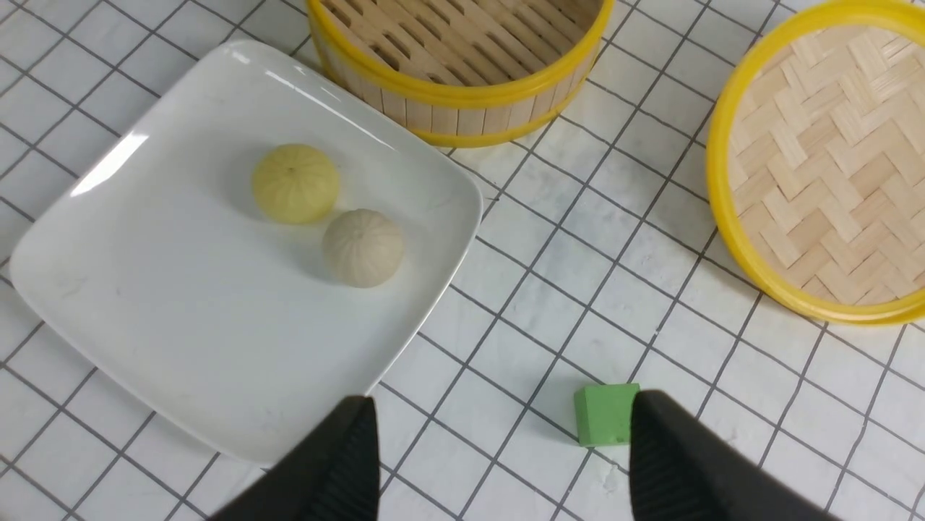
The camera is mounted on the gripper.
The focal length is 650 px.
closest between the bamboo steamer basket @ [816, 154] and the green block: green block
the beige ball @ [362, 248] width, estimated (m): 0.051
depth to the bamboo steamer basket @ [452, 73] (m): 0.479
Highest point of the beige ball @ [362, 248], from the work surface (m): 0.044
